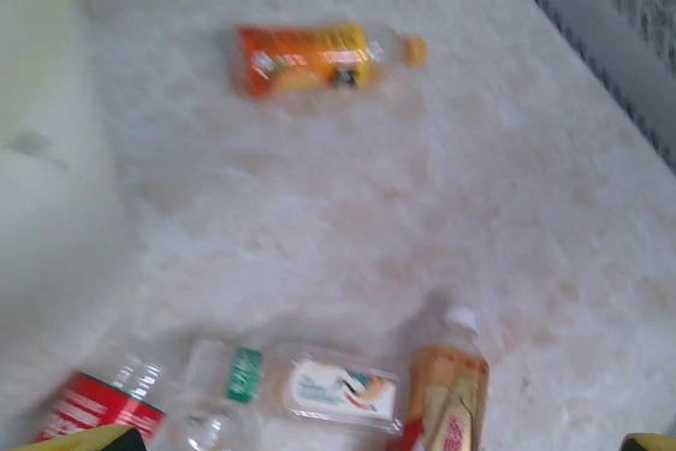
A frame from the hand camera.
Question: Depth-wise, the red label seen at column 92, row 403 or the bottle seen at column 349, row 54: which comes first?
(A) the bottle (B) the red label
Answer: B

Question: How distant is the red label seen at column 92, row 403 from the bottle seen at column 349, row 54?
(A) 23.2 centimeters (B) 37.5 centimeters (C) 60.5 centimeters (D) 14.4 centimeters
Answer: B

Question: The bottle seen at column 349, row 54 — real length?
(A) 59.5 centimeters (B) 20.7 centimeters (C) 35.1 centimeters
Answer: B

